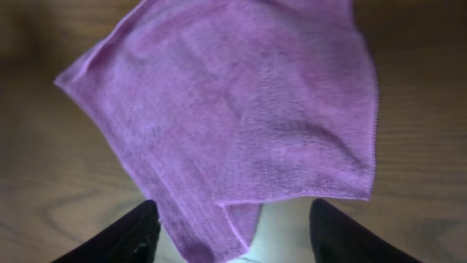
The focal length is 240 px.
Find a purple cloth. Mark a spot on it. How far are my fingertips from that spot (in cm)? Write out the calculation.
Where the fingertips would meet: at (230, 217), depth ≈ 9.5 cm
Purple cloth: at (222, 88), depth ≈ 23.3 cm
Ahead = object depth − fingertip depth = 23.3 − 9.5 = 13.8 cm
Right of the fingertips ≈ -0.8 cm
Down from the fingertips ≈ -7.7 cm
Distance = √(ahead² + right² + down²) = √(13.8² + (-0.8)² + (-7.7)²) = 15.8 cm
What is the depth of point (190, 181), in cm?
25.0
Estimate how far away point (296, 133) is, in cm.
20.7
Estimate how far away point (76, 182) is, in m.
0.290
